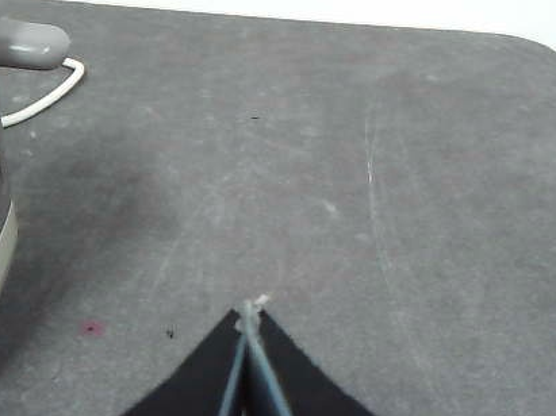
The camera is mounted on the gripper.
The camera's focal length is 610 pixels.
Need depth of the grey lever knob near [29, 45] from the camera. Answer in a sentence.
Its depth is about 23.8 cm.
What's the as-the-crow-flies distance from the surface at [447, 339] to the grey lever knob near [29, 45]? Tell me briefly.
Best guess: 23.8 cm.
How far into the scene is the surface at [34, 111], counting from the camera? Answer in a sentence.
That's 46.5 cm.
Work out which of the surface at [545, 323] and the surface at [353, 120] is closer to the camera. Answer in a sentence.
The surface at [545, 323] is nearer.
